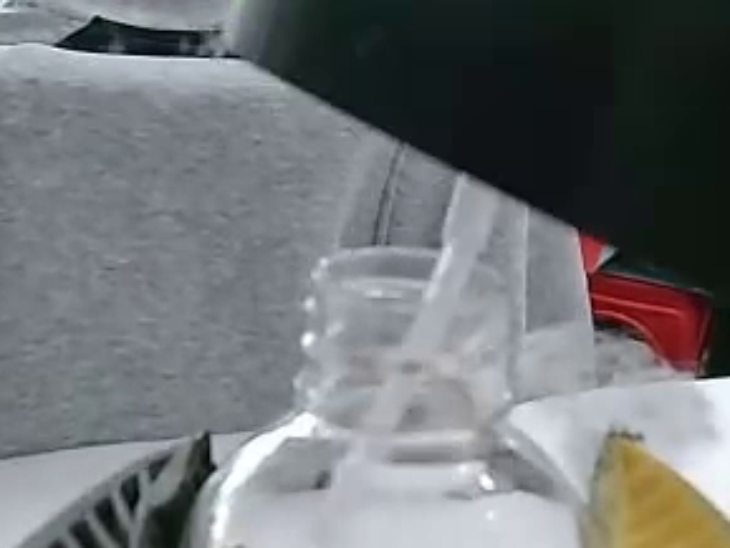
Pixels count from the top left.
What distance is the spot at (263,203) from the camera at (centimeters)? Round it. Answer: 51 cm
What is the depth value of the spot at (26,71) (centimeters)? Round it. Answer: 46 cm
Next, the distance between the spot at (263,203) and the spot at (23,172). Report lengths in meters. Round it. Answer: 0.11 m
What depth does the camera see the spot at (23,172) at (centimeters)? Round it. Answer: 46 cm
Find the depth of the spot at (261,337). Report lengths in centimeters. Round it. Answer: 53 cm
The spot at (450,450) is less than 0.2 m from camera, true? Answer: yes
